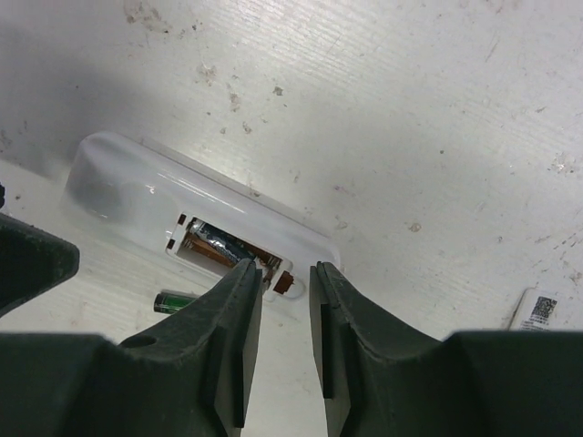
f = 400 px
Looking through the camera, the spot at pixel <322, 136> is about 18.6 cm away.
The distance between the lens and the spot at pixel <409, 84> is 17.7 cm.
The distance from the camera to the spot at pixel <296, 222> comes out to 19.4 cm.
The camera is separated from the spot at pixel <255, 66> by 17.7 cm.
